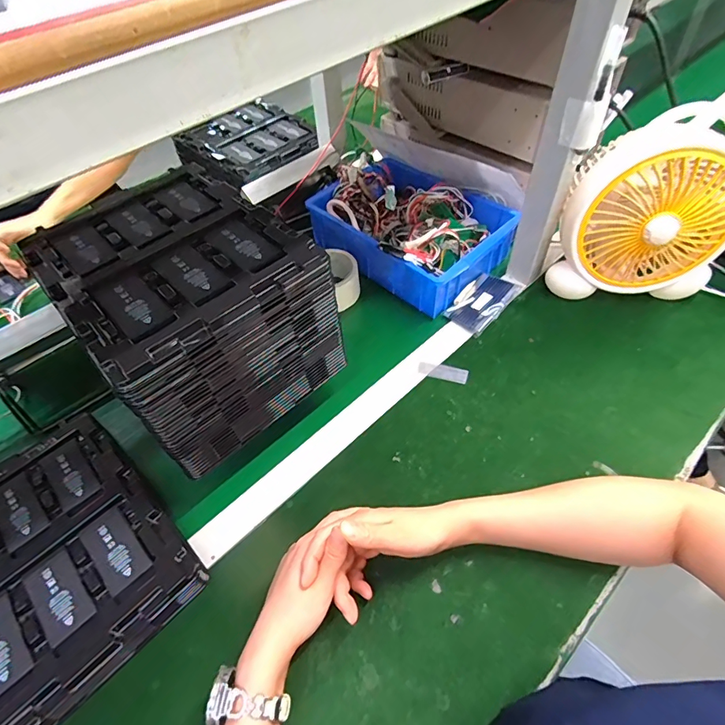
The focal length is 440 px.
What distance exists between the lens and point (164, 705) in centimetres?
39.9

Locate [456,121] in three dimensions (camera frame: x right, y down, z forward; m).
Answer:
(0.162, -0.415, 0.758)

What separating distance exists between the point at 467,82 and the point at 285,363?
56.0 centimetres

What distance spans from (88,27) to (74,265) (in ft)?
0.979

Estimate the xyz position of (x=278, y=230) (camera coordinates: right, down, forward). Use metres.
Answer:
(-0.085, -0.134, 0.445)

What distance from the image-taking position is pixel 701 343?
59.7 cm

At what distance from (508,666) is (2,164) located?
50.3cm

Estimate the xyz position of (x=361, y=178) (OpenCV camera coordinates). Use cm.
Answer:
(-0.3, -32.1, 76.5)

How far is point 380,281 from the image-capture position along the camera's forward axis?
718 millimetres

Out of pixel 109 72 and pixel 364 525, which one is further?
pixel 364 525

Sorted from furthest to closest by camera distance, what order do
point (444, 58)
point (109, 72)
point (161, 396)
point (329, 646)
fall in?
point (444, 58), point (329, 646), point (161, 396), point (109, 72)

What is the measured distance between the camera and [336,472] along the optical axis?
1.677 ft

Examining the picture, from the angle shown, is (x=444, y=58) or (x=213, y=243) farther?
(x=444, y=58)

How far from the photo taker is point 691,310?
0.629 metres

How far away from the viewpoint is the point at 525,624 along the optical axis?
1.358 feet

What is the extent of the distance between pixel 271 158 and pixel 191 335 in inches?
24.25

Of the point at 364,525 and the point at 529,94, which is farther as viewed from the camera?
the point at 529,94

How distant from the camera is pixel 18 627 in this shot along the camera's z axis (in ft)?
1.348

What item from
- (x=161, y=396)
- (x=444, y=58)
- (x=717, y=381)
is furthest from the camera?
(x=444, y=58)

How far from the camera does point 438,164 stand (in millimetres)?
768

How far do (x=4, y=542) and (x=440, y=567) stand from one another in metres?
0.458

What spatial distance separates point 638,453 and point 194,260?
0.533 meters

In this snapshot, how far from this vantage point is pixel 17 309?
26.65 inches
